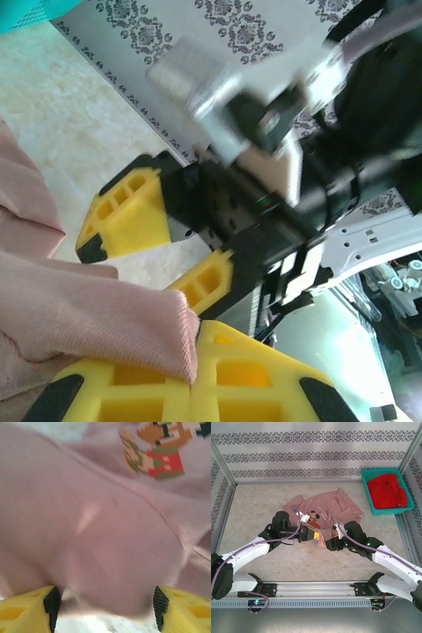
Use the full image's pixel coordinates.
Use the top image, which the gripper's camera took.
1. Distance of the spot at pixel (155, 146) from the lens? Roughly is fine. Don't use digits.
Five hundred eighty-three millimetres
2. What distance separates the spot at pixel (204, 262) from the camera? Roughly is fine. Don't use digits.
One hundred fifty-five millimetres
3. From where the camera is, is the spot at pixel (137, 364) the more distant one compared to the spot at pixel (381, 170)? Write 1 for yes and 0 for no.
0
